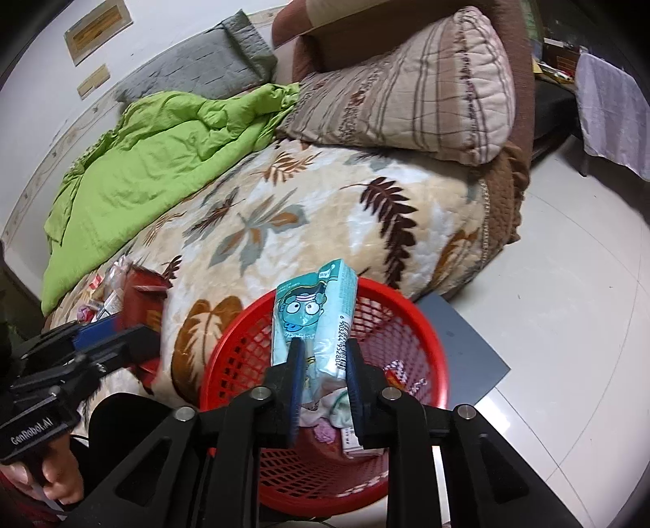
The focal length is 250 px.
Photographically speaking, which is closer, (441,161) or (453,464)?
(453,464)

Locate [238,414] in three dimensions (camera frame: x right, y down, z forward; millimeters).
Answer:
(-25, 42, 67)

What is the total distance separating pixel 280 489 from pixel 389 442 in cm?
15.1

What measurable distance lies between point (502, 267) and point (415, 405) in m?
0.773

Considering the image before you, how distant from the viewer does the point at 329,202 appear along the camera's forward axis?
33.2cm

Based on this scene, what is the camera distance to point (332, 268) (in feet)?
0.485

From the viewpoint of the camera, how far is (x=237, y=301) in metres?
0.279

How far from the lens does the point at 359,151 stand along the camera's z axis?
1.359ft

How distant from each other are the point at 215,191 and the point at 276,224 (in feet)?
1.050

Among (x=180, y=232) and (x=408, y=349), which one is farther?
(x=180, y=232)

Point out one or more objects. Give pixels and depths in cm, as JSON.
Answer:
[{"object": "green quilt", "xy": [154, 163], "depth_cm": 62.7}, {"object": "leaf-patterned bed", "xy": [333, 228], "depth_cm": 29.9}]

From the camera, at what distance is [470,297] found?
608mm

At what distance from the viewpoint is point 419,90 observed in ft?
0.870

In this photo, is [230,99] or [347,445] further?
[230,99]

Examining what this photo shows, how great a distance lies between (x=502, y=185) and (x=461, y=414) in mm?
406

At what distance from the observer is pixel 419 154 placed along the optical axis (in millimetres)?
342

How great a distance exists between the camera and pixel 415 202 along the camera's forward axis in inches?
11.41

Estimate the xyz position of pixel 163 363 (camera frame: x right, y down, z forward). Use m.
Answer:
(-0.198, 0.104, 0.257)
